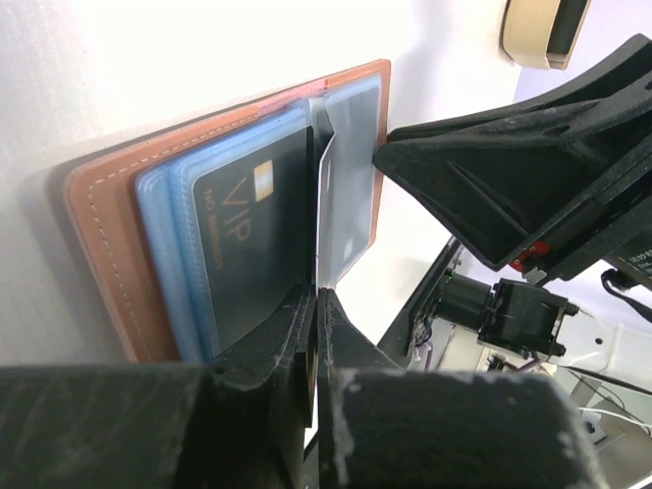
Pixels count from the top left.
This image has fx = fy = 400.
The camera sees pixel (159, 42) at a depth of 8.7 cm.
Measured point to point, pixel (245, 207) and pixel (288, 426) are 6.5 cm apart.
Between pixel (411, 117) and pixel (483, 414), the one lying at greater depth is pixel (411, 117).
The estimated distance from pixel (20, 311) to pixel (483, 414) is 8.9 cm.
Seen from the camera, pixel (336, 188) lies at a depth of 16.9 cm.
